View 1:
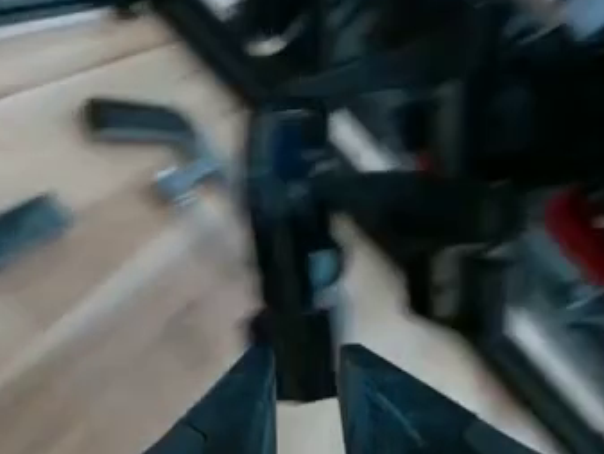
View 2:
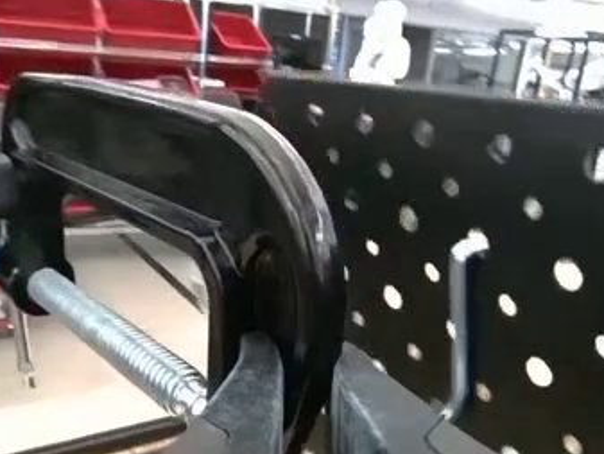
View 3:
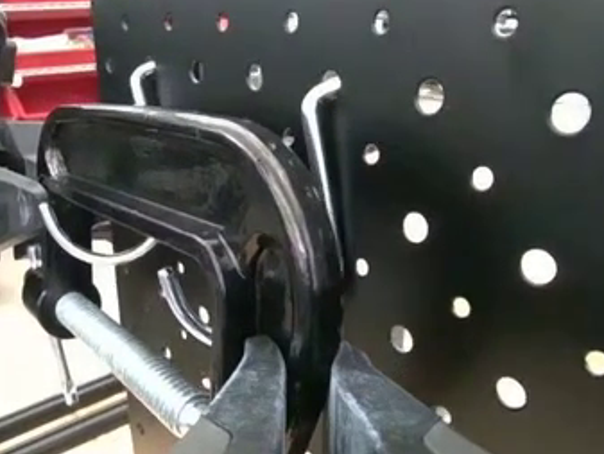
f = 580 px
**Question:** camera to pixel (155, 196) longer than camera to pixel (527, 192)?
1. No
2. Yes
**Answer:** 2.

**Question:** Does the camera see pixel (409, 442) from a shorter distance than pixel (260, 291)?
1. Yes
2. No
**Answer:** 1.

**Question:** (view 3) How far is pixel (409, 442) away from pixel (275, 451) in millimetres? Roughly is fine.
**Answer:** 16 millimeters

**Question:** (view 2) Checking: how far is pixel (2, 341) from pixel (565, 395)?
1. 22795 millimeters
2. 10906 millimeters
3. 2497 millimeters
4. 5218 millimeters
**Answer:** 3.

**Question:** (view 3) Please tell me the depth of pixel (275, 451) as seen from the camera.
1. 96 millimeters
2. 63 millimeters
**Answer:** 2.

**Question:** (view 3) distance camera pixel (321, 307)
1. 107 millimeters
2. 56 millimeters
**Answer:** 1.

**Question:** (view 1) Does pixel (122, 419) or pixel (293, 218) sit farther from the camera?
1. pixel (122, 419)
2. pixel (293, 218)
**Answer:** 1.

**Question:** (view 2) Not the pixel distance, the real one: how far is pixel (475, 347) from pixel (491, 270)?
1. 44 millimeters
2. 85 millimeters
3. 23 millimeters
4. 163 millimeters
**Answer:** 3.

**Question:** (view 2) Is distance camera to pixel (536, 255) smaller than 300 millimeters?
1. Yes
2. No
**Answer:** 1.

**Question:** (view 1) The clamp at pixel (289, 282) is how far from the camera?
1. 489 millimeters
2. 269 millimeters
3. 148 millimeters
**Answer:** 3.

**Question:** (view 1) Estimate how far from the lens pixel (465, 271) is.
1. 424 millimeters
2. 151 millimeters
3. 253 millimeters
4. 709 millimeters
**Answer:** 3.

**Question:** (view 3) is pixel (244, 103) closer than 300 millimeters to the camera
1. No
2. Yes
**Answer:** 2.

